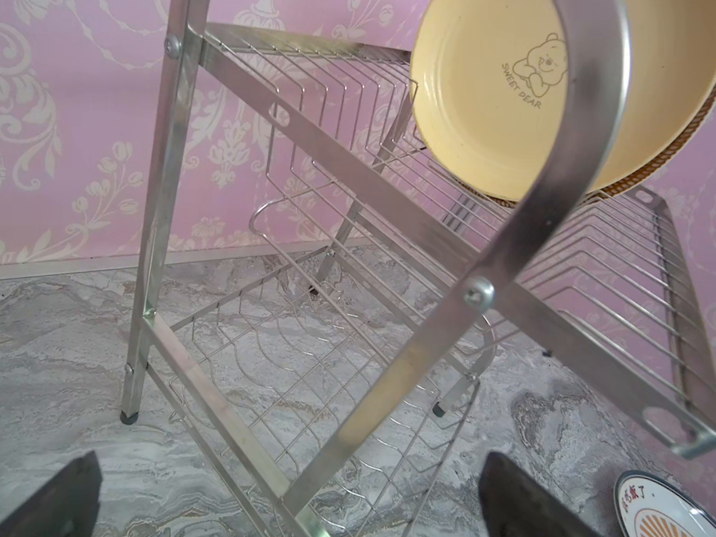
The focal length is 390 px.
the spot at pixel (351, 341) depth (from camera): 0.572 m
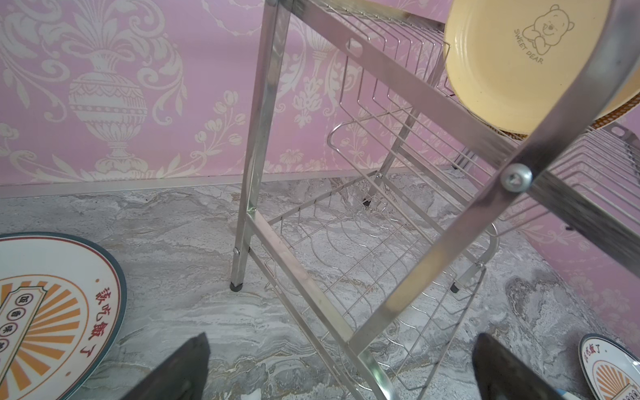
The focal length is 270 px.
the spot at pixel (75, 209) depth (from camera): 0.396 m
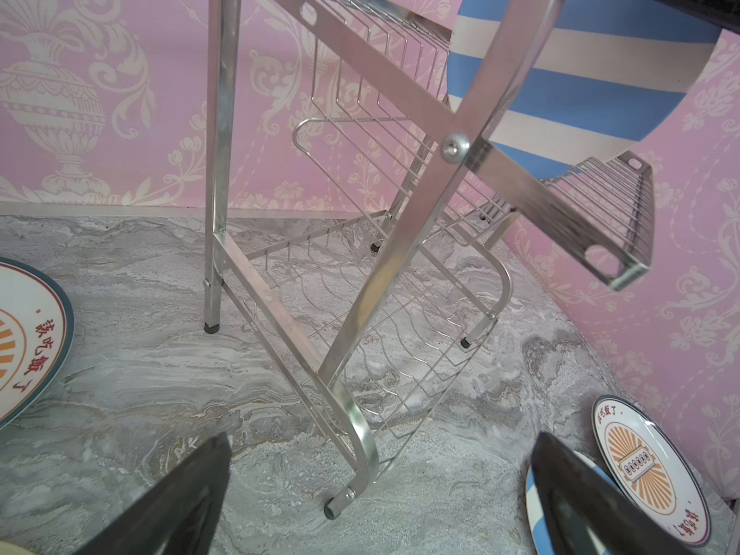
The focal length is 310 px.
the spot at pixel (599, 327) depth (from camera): 0.715 m
